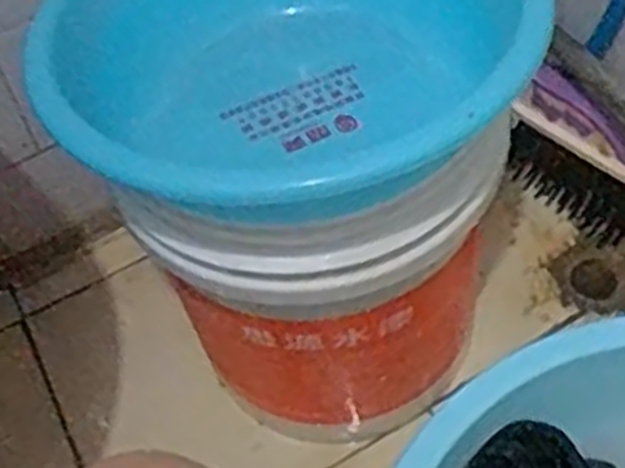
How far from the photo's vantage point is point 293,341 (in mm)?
746

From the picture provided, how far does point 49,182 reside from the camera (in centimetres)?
97.4

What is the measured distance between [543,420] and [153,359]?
558mm

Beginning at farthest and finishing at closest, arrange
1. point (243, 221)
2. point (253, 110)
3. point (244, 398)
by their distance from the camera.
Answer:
1. point (244, 398)
2. point (253, 110)
3. point (243, 221)

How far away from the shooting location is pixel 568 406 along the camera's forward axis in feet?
1.81

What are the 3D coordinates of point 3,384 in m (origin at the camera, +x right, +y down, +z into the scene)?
(-0.313, 0.149, 1.032)

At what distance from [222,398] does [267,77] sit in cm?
35.7

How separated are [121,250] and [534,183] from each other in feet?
1.45

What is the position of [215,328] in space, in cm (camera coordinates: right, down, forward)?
(-7.9, 7.6, 82.5)

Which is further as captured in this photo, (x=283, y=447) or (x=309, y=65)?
(x=283, y=447)

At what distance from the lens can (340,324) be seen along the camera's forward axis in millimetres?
723

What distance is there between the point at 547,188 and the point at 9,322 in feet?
1.89

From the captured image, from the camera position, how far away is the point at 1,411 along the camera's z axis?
3.370ft

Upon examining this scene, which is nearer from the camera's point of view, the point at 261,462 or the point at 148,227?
the point at 148,227

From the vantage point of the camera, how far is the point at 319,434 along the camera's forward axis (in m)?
0.90

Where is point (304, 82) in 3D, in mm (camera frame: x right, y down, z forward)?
(-6, -118, 746)

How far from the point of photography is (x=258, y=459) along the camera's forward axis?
0.93 metres

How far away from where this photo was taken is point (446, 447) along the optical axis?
522 millimetres

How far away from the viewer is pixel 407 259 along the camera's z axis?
0.65m

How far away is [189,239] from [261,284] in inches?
2.29

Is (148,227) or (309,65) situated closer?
(148,227)

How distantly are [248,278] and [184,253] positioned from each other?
0.04 meters

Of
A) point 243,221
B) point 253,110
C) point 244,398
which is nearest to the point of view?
point 243,221
